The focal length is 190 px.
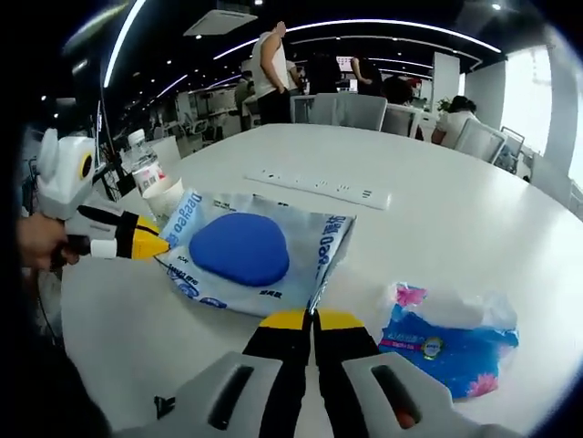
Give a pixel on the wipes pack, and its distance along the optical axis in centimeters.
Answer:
[446,351], 9.4 centimeters

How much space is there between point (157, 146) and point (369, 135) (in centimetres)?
210.2

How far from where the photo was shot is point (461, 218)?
0.870 feet

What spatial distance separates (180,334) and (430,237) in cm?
33.8

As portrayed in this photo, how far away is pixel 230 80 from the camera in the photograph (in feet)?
13.033

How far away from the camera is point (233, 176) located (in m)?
0.434

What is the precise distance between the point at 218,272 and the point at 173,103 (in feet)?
19.119

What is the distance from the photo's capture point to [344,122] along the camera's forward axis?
0.947 meters

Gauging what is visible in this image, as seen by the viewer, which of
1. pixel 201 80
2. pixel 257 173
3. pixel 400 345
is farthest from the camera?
pixel 201 80

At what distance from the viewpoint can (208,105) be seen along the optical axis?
3994 mm

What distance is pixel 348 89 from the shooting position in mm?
2456

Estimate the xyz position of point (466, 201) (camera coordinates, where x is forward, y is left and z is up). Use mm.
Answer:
(309, -349, 48)

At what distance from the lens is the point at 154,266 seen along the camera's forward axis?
0.710 feet

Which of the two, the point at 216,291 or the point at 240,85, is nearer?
the point at 216,291

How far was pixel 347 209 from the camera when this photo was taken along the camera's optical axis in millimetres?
301

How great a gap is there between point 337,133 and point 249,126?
2.885 m

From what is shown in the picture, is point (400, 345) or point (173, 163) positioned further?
point (173, 163)

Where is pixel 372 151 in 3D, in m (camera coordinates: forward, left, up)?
(0.529, -0.199, 0.215)
